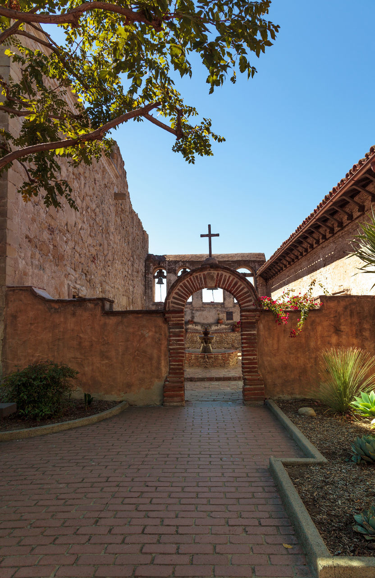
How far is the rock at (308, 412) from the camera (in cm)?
609.8
